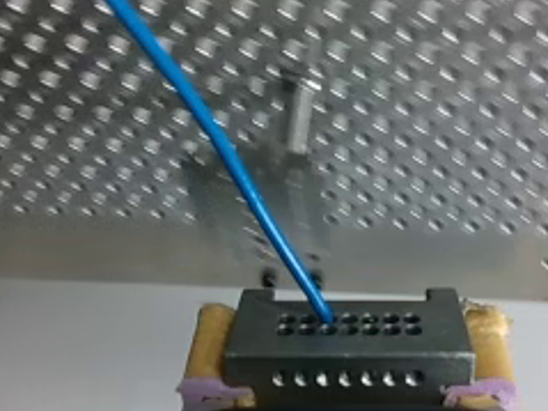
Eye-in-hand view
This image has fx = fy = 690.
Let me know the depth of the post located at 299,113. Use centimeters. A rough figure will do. The depth is 33cm.
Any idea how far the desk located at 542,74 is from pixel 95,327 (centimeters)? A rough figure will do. Somewhere around 47cm.
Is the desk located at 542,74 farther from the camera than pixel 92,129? no
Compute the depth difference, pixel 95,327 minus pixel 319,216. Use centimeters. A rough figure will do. Pixel 95,327 is farther by 26cm.
